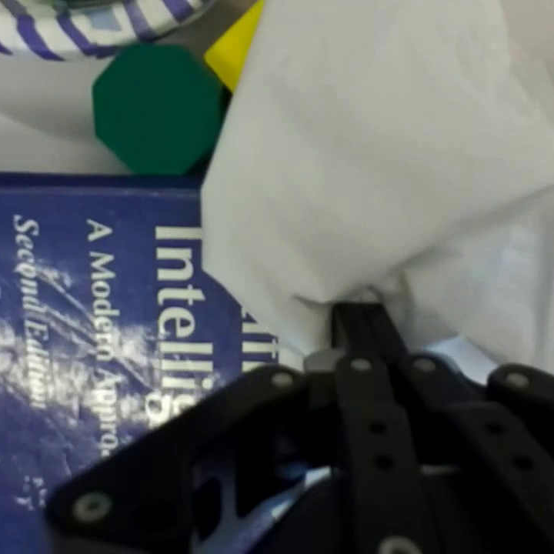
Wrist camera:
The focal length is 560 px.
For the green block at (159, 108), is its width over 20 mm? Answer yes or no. yes
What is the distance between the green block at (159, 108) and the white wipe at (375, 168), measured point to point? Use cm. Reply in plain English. The segment joining the green block at (159, 108) and the white wipe at (375, 168) has a length of 6.4 cm.
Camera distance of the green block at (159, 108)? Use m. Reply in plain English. From the viewpoint of this photo, the green block at (159, 108) is 0.163 m away.
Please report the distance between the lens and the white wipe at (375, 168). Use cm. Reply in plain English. The white wipe at (375, 168) is at a depth of 14.8 cm.
